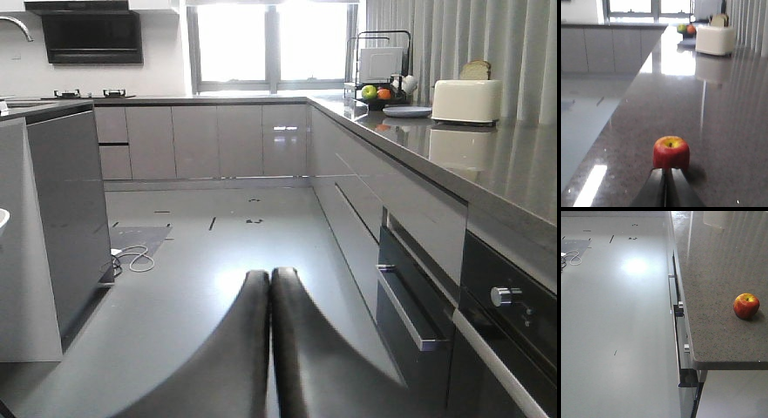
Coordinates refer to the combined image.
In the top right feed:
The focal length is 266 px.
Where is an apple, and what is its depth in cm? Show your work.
Pixel: (671, 153)
Opposite edges: (652, 153), (689, 153)
Apparent span = 689 - 652 = 37 px
Actual span ≈ 6.4 cm
Distance from the camera = focal length · actual span / apparent span = 266 · 6.4 / 37 = 46.0 cm
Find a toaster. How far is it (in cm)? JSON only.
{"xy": [715, 39], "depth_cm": 153.6}
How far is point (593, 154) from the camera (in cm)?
54.3
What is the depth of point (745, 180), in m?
0.470
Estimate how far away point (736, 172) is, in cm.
49.1
